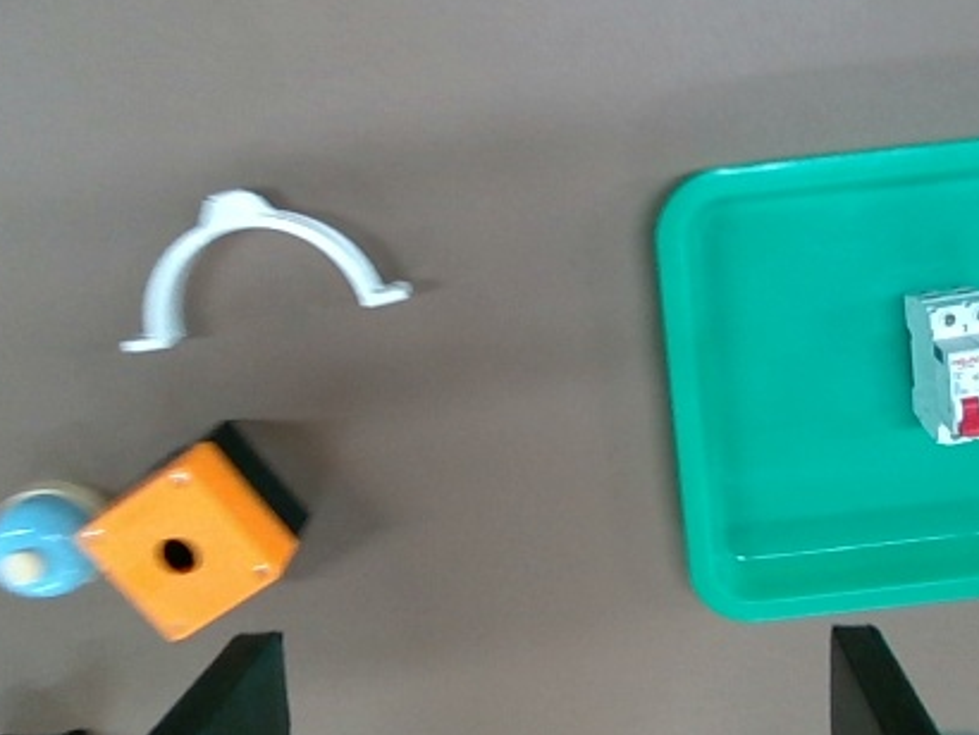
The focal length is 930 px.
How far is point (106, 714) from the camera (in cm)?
57.6
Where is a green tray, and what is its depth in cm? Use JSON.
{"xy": [698, 449], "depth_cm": 50.3}
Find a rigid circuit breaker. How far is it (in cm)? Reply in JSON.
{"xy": [963, 368], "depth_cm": 45.6}
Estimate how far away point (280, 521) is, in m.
0.507
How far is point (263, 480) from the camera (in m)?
0.517
